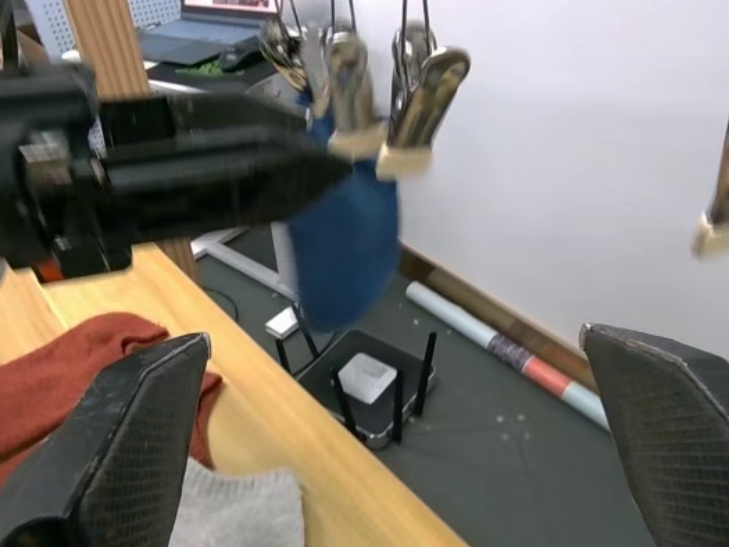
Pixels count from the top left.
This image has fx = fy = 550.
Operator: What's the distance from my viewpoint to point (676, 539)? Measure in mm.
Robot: The depth is 76 mm.
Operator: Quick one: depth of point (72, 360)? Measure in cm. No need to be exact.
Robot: Somewhere near 35 cm.
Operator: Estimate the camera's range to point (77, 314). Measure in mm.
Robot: 402 mm, roughly.
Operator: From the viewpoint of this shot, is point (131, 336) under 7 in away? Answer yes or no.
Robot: no
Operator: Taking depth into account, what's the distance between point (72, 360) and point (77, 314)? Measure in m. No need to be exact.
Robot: I get 0.06 m.
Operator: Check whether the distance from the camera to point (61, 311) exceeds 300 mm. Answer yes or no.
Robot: yes
